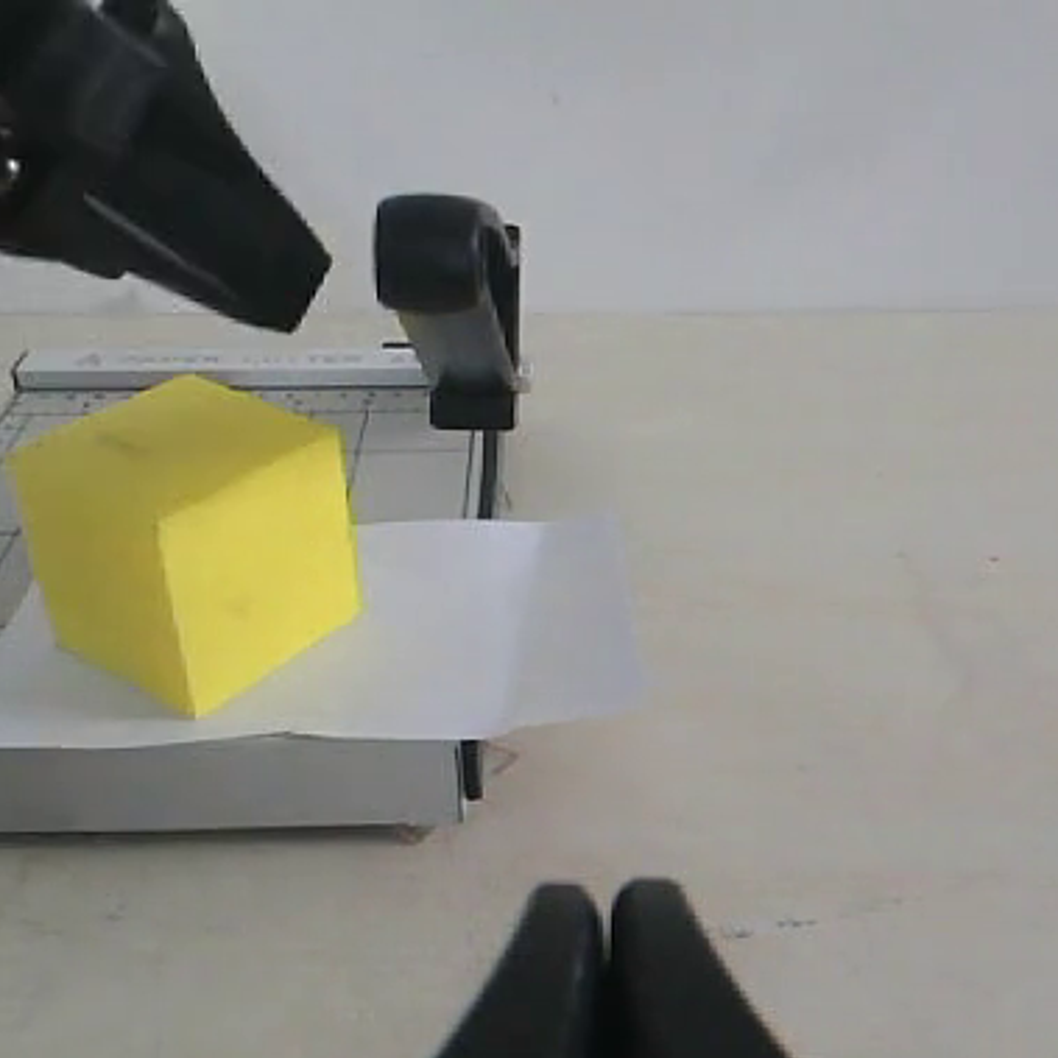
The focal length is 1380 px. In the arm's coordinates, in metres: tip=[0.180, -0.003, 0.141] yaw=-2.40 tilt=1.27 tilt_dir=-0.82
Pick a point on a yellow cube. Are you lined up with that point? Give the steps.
Yellow cube: at (188, 517)
Spot straight below the gripper: below the image
Offset right in the image ≈ -0.102 m
Offset up in the image ≈ 0.205 m
Image right, in the arm's axes = (cos(yaw), sin(yaw)) = (cos(-2.40), sin(-2.40)) = (-0.737, -0.675)
Image up, in the arm's axes = (-sin(yaw), cos(yaw)) = (0.675, -0.737)
Move = offset right × image right + offset up × image up = -0.102 × (-0.737, -0.675) + 0.205 × (0.675, -0.737) = (0.214, -0.082) m
Goal = tip + move = (0.180, -0.003) + (0.214, -0.082) = (0.394, -0.085) m
Length of the move = √(0.214² + (-0.082)²) = 0.229 m
Lined up (within 0.02 m)? 0.229 ≥ 0.02, so no
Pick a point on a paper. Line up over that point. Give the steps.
Paper: at (492, 629)
Spot straight below the gripper: below the image
Offset right in the image ≈ -0.034 m
Offset up in the image ≈ 0.237 m
Image right, in the arm's axes = (cos(yaw), sin(yaw)) = (cos(-2.40), sin(-2.40)) = (-0.737, -0.675)
Image up, in the arm's axes = (-sin(yaw), cos(yaw)) = (0.675, -0.737)
Move = offset right × image right + offset up × image up = -0.034 × (-0.737, -0.675) + 0.237 × (0.675, -0.737) = (0.185, -0.152) m
Goal = tip + move = (0.180, -0.003) + (0.185, -0.152) = (0.365, -0.155) m
Length of the move = √(0.185² + (-0.152)²) = 0.239 m
Lined up already (within 0.02 m)? 0.239 ≥ 0.02, so no
